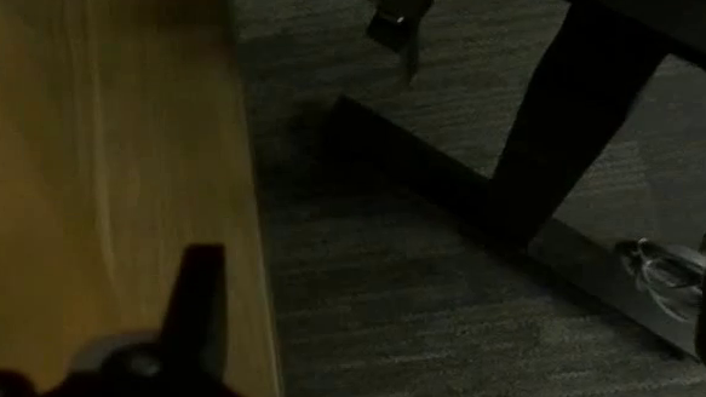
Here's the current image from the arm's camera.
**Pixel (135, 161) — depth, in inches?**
25.9 inches.

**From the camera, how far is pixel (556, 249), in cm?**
132.8 centimeters.

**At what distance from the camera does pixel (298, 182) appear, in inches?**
57.4 inches.

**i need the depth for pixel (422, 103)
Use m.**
1.459 meters.

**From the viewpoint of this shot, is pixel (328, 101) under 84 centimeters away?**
No.

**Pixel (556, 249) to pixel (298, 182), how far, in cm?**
42.1 centimeters.

